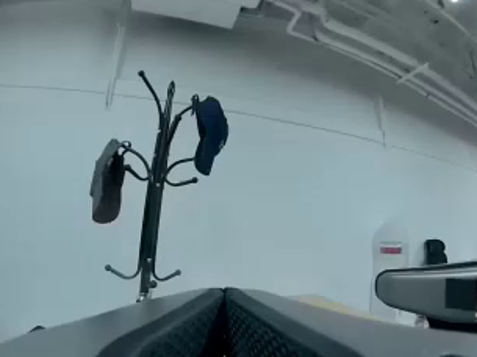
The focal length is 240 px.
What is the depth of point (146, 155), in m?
1.71
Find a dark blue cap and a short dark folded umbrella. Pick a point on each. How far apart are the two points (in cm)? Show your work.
Dark blue cap: at (210, 135), depth: about 83.1 cm
Short dark folded umbrella: at (107, 182), depth: about 88.2 cm
Difference across the image: about 44.8 cm
Depth difference = 88.2 - 83.1 = 5.1 cm
Straight-line distance = sqrt(difference across the image^2 + depth difference^2) = sqrt(44.8^2 + 5.1^2) = 45.1 cm
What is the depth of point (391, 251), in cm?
184.4
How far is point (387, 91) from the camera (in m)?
2.60
